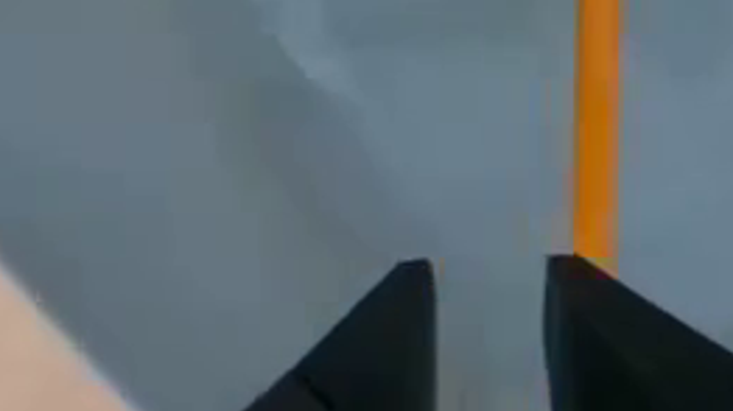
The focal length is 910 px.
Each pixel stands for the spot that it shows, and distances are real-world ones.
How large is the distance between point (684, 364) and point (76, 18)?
112 millimetres

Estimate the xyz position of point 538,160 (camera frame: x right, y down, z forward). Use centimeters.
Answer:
(3.4, -0.9, 17.8)

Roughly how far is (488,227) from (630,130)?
0.04m

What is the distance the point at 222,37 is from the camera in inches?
6.59

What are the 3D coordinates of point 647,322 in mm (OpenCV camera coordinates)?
(26, 11, 84)

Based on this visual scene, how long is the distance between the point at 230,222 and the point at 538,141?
6.1 cm

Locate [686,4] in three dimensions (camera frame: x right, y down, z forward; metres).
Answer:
(0.059, -0.037, 0.163)

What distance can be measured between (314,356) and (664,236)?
0.13 m

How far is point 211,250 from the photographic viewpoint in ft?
0.51

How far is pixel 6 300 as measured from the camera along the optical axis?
8.09 inches

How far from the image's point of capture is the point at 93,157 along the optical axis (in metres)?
0.14

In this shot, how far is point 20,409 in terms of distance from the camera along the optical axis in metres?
0.22

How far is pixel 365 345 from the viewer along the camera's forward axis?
80 mm

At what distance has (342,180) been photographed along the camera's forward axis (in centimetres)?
18.2

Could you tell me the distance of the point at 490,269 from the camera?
0.19 metres

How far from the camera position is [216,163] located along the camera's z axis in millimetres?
163
